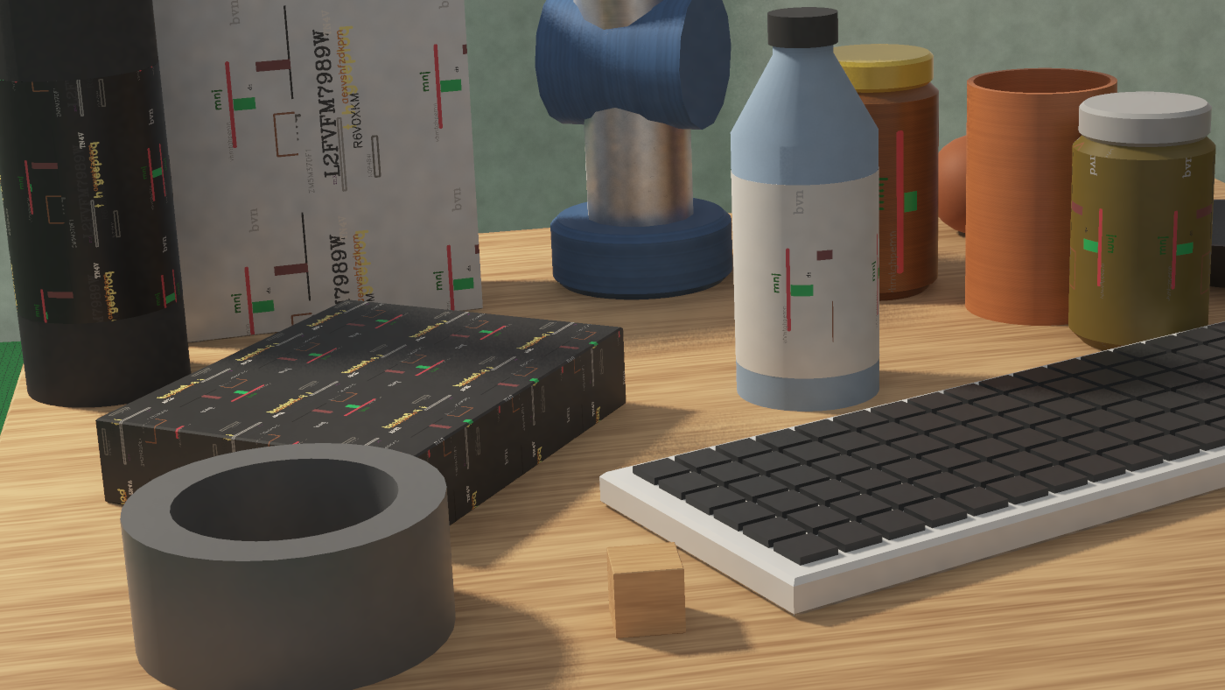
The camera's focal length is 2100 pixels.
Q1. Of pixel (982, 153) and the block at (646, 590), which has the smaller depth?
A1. The block at (646, 590)

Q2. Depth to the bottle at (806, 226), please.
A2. 89.0 centimeters

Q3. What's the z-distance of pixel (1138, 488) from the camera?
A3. 78.0 centimeters

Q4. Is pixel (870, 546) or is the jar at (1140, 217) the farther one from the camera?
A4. The jar at (1140, 217)

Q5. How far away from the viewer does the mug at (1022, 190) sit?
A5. 100.6 centimeters

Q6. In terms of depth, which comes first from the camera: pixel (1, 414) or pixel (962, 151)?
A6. Pixel (962, 151)

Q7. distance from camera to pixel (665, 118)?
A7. 108.1 centimeters

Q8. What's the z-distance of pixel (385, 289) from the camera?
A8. 107.3 centimeters

